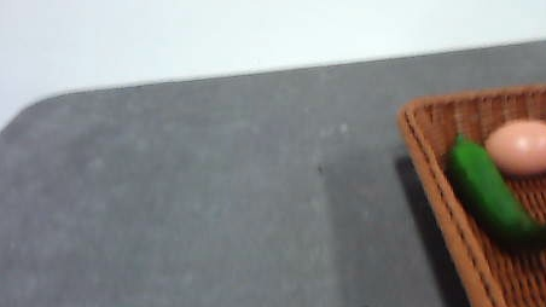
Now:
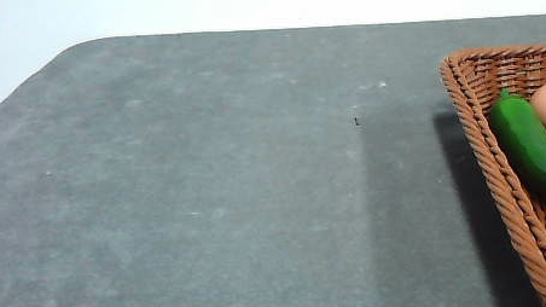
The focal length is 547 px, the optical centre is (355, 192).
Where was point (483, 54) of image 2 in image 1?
[437, 104]
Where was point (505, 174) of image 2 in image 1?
[461, 233]
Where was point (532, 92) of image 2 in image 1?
[486, 136]
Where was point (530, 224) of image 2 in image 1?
[487, 287]
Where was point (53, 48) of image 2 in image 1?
[12, 107]
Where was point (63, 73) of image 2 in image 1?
[23, 134]
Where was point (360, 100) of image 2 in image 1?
[323, 147]
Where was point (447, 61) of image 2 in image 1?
[403, 113]
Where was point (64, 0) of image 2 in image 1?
[20, 59]
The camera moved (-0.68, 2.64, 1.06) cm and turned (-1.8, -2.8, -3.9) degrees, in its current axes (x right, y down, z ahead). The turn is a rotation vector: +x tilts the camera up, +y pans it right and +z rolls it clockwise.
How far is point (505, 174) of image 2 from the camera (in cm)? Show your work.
In image 1: (461, 233)
Lens distortion: small
Corrected for the turn = (461, 233) rotated by (1.8, 2.8, 3.9) degrees = (486, 224)
Parallax in y = 224 - 174 = 50 px
Pixels from centre = 224 - 192 = 32 px
Depth = (focal length * move down - pixels from centre * move ahead) / parallax = (547 * 2.64 - 32 * 1.06) / 50 = (1444.08 - 33.92) / 50 = 1410.16 / 50 = 28.2 cm
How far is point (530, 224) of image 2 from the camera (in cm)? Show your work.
In image 1: (487, 287)
Lens distortion: small
Corrected for the turn = (487, 287) rotated by (1.8, 2.8, 3.9) degrees = (509, 280)
Parallax in y = 280 - 224 = 56 px
Pixels from centre = 280 - 192 = 88 px
Depth = (focal length * move down - pixels from centre * move ahead) / parallax = (547 * 2.64 - 88 * 1.06) / 56 = (1444.08 - 93.28) / 56 = 1350.8 / 56 = 24.1 cm
